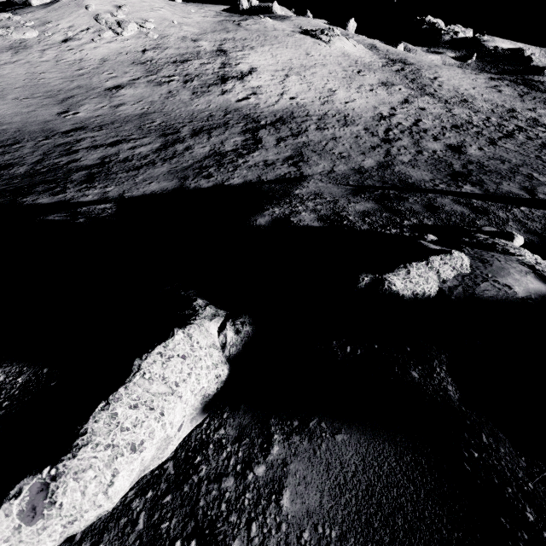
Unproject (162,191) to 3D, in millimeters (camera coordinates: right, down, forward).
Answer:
(-3173, -2340, 7840)

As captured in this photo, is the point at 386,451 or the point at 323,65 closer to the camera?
the point at 386,451

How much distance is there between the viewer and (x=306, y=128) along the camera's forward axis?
1409 centimetres

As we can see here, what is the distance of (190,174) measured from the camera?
8.96m

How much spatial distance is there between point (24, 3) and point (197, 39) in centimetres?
1522

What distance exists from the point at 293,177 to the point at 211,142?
4.87 m

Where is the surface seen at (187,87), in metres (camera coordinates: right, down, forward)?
(-5.57, -12.06, 17.75)

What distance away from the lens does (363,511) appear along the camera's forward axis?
1191 mm

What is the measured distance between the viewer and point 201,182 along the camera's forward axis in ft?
27.7

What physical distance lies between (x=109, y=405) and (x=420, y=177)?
33.8 ft

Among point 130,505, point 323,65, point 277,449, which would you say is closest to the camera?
point 130,505

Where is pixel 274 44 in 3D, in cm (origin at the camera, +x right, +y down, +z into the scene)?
(13, -2368, 2833)

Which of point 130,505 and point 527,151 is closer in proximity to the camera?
point 130,505

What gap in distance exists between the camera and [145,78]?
18.0m

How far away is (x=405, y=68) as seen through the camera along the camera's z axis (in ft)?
110

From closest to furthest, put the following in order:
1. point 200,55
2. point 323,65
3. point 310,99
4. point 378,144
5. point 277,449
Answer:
point 277,449 → point 378,144 → point 310,99 → point 200,55 → point 323,65

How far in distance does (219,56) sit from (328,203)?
2462 cm

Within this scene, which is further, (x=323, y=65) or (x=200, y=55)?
(x=323, y=65)

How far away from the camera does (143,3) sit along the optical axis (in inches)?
1080

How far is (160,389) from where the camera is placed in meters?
1.06

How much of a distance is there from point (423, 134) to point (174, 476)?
58.5 feet

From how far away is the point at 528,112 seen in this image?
22797 millimetres

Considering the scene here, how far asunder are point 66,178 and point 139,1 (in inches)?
1254
